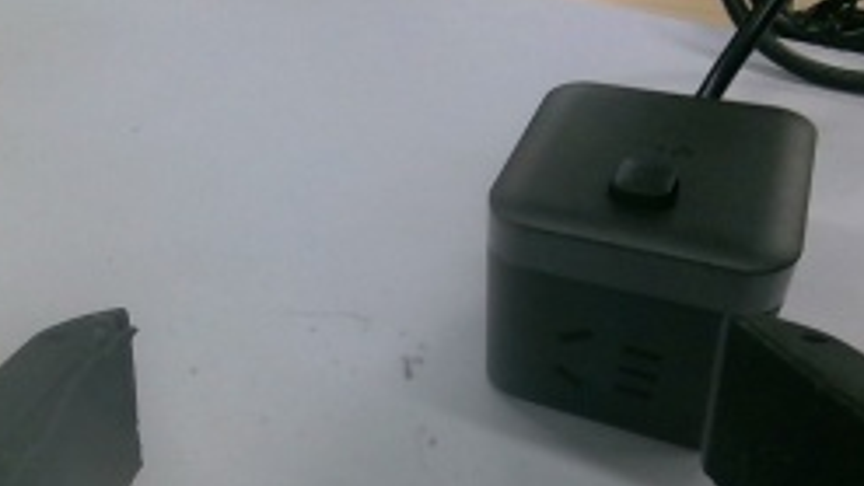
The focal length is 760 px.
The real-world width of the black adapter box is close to 5.6 cm.
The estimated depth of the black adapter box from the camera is 15.1 cm.
